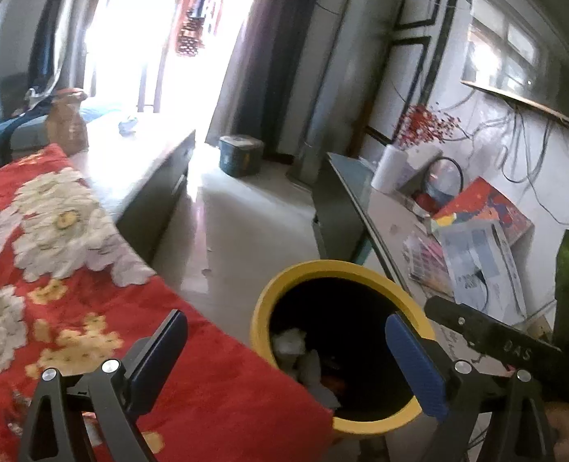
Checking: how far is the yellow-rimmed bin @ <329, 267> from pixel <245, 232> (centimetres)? 93.7 centimeters.
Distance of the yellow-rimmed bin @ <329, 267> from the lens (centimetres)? 38.9 centimeters.
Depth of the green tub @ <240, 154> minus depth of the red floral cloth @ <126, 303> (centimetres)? 149.4 centimeters.
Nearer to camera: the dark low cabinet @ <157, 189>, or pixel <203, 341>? Pixel <203, 341>.
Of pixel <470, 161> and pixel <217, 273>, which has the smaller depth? Pixel <470, 161>.
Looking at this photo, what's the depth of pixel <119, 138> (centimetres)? 90.1 centimeters.
